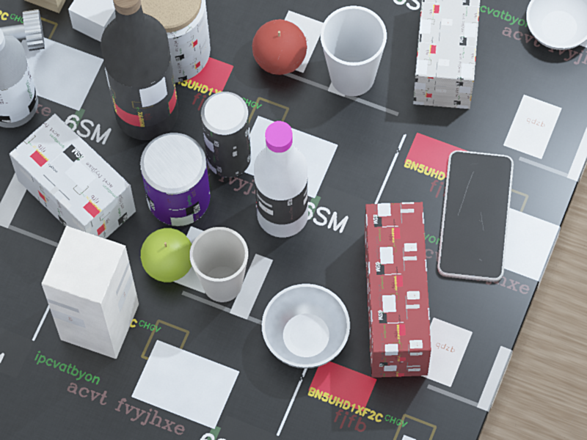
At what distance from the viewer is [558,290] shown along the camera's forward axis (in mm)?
3480

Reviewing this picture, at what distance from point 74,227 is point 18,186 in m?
0.103

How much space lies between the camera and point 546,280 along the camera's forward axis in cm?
348.6

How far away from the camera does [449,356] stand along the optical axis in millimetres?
2588

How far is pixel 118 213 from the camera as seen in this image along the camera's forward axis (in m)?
2.619

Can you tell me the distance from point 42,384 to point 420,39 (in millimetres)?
593

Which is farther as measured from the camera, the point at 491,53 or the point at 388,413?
the point at 491,53

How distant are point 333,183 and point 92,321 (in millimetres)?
358

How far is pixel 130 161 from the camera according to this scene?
2.683 m

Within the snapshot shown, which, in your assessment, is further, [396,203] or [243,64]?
[243,64]

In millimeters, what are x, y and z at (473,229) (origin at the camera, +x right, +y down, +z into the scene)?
(210, 12, 2636)

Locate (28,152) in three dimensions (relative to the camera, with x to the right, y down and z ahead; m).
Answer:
(-0.304, -0.077, 2.600)

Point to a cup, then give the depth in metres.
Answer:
(353,48), 2.709 metres

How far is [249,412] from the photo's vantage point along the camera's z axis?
2.567 meters

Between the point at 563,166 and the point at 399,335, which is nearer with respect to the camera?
the point at 399,335

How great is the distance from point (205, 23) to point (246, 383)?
0.424m

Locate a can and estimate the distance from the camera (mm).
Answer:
(226, 134), 2553 mm

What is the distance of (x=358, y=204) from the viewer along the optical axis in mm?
2659

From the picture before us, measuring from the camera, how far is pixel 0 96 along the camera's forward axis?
103.09 inches
